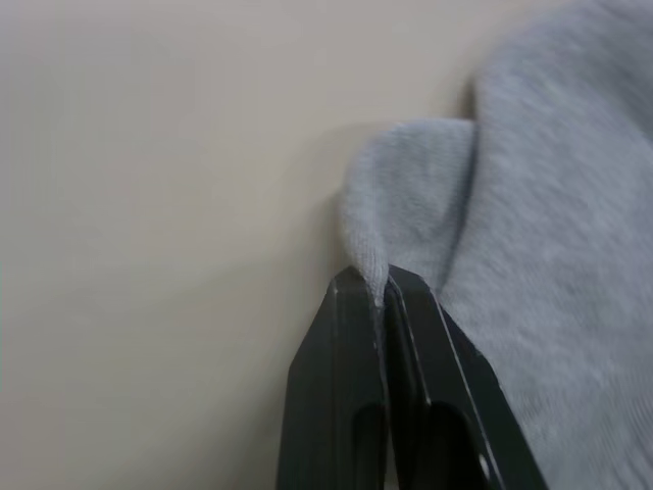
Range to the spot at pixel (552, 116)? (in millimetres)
~104 mm
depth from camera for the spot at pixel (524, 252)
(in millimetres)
~94 mm
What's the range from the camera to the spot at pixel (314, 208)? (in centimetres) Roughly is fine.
~10 cm
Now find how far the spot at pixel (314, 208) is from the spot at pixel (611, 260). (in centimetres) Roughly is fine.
~8 cm
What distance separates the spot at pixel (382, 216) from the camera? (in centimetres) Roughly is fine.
~9 cm
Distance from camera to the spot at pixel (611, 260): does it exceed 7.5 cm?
yes
